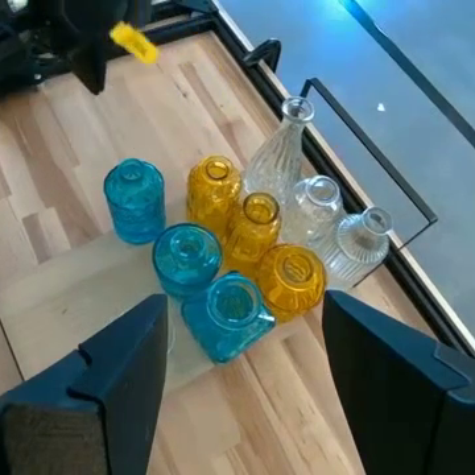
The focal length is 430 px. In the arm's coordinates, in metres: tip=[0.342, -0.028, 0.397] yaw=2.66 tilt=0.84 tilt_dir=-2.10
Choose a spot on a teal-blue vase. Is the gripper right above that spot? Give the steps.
Teal-blue vase: at (143, 217)
Where the gripper would land: (197, 425)
Gap right in the picture ≈ -0.060 m
Gap up in the picture ≈ 0.182 m
Picture right, in the arm's axes = (cos(yaw), sin(yaw)) = (cos(2.66), sin(2.66)) = (-0.886, 0.463)
Picture up, in the arm's axes = (-sin(yaw), cos(yaw)) = (-0.463, -0.886)
Move = gap right * picture right + gap up * picture up = -0.060 * (-0.886, 0.463) + 0.182 * (-0.463, -0.886) = (-0.031, -0.189) m
Target = tip + move = (0.342, -0.028) + (-0.031, -0.189) = (0.311, -0.217) m
Length of the move = sqrt((-0.031)^2 + (-0.189)^2) = 0.192 m
Lined up (within 0.02 m)? 0.192 >= 0.02, so no
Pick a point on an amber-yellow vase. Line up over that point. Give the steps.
Amber-yellow vase: at (290, 272)
Where the gripper would land: (197, 425)
Gap right in the picture ≈ 0.083 m
Gap up in the picture ≈ 0.124 m
Picture right, in the arm's axes = (cos(yaw), sin(yaw)) = (cos(2.66), sin(2.66)) = (-0.886, 0.463)
Picture up, in the arm's axes = (-sin(yaw), cos(yaw)) = (-0.463, -0.886)
Move = gap right * picture right + gap up * picture up = 0.083 * (-0.886, 0.463) + 0.124 * (-0.463, -0.886) = (-0.131, -0.071) m
Target = tip + move = (0.342, -0.028) + (-0.131, -0.071) = (0.211, -0.099) m
Length of the move = sqrt((-0.131)^2 + (-0.071)^2) = 0.149 m
Lined up to begin with (within 0.02 m)? 0.149 >= 0.02, so no
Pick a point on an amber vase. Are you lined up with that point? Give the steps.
Amber vase: at (252, 232)
Where the gripper would land: (197, 425)
Gap right in the picture ≈ 0.049 m
Gap up in the picture ≈ 0.165 m
Picture right, in the arm's axes = (cos(yaw), sin(yaw)) = (cos(2.66), sin(2.66)) = (-0.886, 0.463)
Picture up, in the arm's axes = (-sin(yaw), cos(yaw)) = (-0.463, -0.886)
Move = gap right * picture right + gap up * picture up = 0.049 * (-0.886, 0.463) + 0.165 * (-0.463, -0.886) = (-0.120, -0.124) m
Target = tip + move = (0.342, -0.028) + (-0.120, -0.124) = (0.222, -0.152) m
Length of the move = sqrt((-0.120)^2 + (-0.124)^2) = 0.173 m
Lined up (within 0.02 m)? 0.173 >= 0.02, so no
